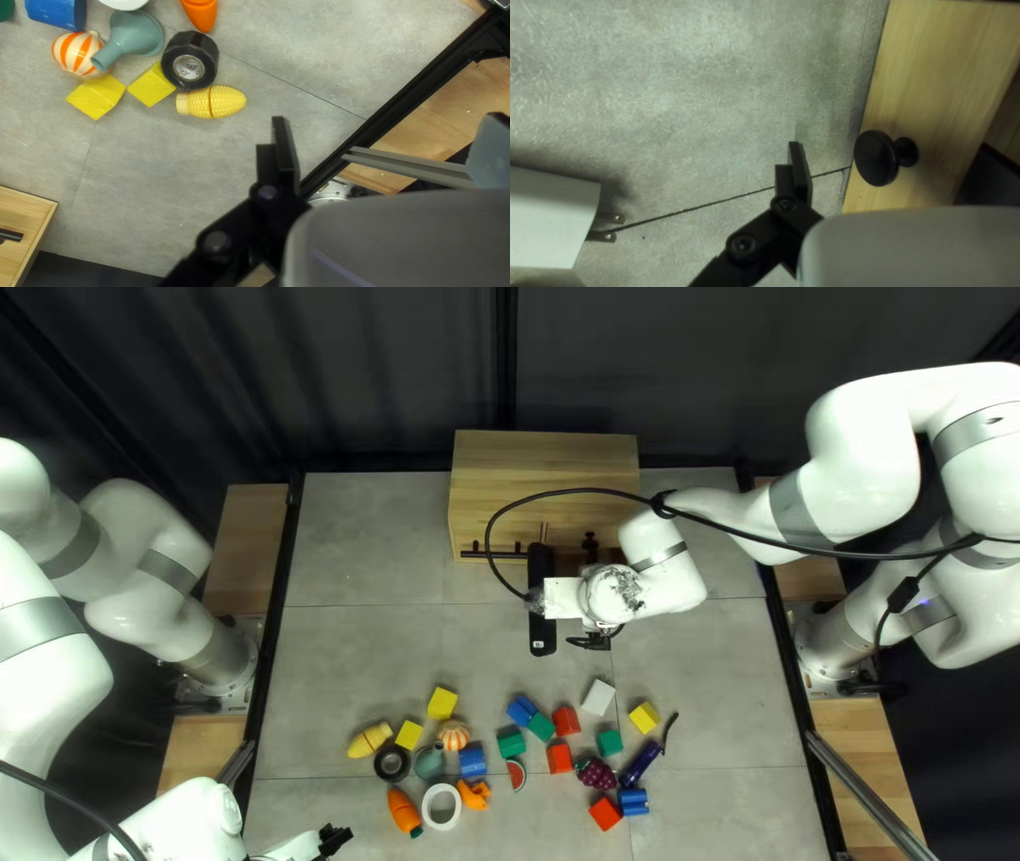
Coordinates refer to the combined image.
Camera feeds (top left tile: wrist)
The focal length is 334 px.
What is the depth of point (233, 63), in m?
0.365
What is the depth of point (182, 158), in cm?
47.8
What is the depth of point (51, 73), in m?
0.379
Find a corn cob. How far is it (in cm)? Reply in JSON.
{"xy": [211, 102], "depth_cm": 36.2}
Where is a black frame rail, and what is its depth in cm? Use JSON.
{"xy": [411, 91], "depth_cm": 36.8}
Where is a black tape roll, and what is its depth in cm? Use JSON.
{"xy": [189, 60], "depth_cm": 32.9}
